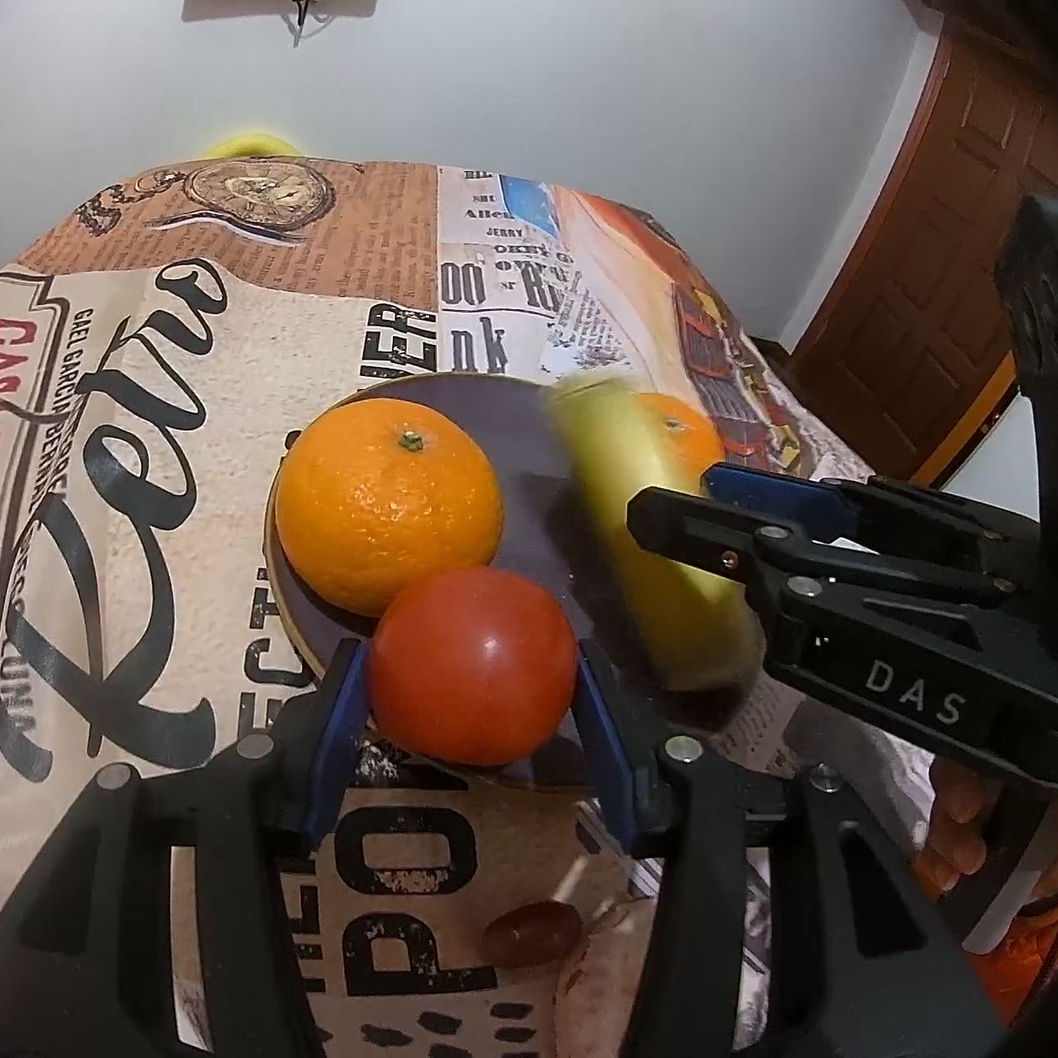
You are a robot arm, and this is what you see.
Operator: Is the large orange located at [389, 506] nearer to the camera than the dark round plate, or the other way round?
Robot: large orange
Operator: Does the red tomato fit in 2 centimeters of space side to side? Yes or no?
Robot: No.
Operator: Which sits closer to the camera, the small brown date-like fruit or the smaller orange located at [683, 428], in this frame?
Robot: small brown date-like fruit
